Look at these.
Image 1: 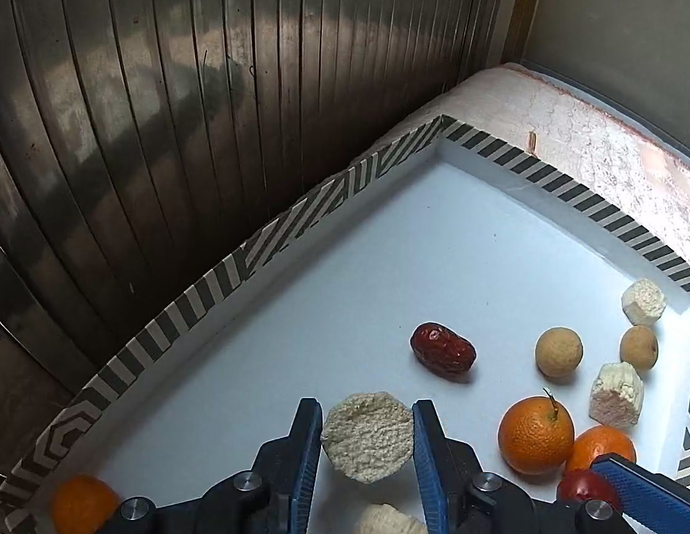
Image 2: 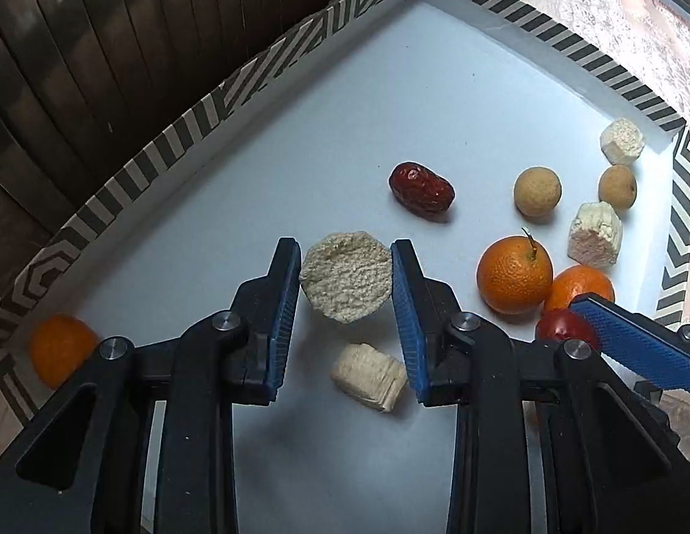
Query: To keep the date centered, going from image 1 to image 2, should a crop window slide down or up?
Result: up
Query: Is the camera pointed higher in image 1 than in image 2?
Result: yes
